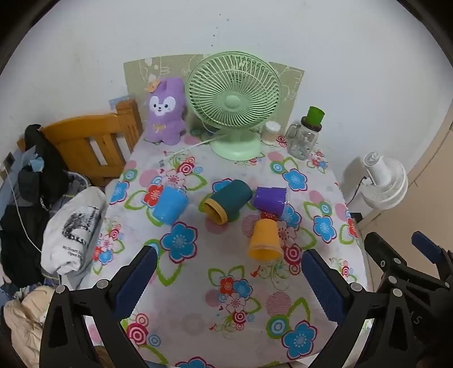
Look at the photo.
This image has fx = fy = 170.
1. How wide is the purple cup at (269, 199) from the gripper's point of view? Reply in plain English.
The purple cup at (269, 199) is approximately 0.073 m in width.
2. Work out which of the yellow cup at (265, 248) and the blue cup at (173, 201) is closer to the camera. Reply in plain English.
Between the yellow cup at (265, 248) and the blue cup at (173, 201), the one that comes first in depth is the yellow cup.
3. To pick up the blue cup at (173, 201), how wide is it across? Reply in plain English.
The width of the blue cup at (173, 201) is 0.063 m.
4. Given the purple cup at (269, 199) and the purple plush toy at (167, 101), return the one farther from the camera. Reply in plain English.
Of the purple cup at (269, 199) and the purple plush toy at (167, 101), the more remote from the camera is the purple plush toy.
